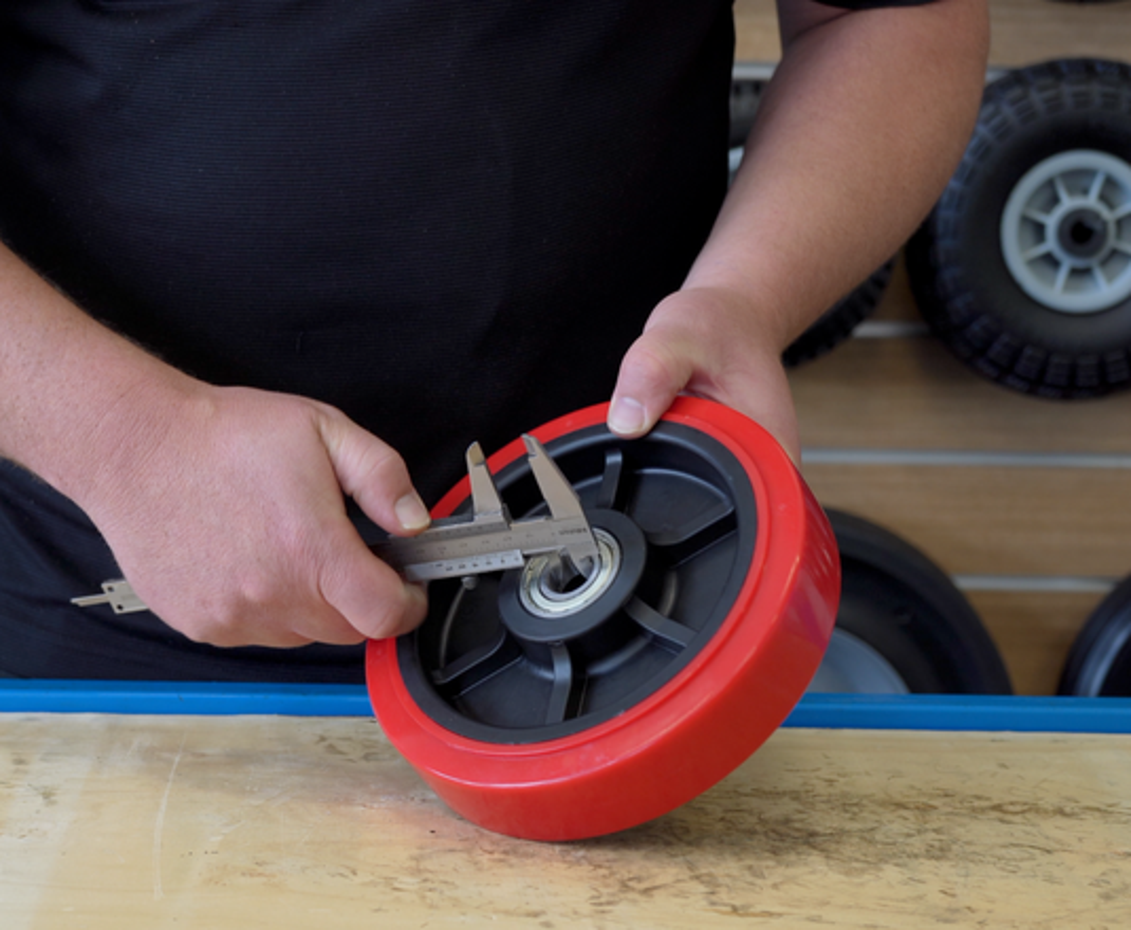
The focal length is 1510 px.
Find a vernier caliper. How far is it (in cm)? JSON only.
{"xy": [461, 533], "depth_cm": 62.3}
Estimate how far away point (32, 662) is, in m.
0.760
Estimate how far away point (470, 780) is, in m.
0.558
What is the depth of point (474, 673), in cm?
63.2
